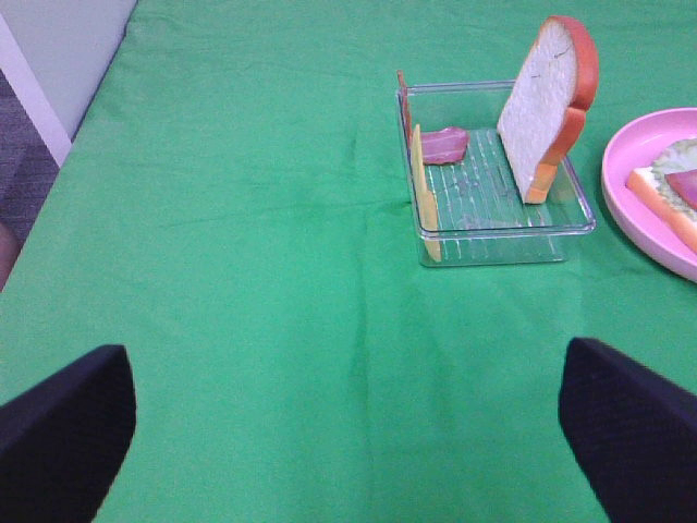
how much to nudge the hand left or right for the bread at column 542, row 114 Something like 16.7 cm right.
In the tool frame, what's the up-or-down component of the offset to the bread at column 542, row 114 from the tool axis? Looks like 0.9 cm up.
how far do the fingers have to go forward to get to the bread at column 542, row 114 Looks like 34.9 cm.
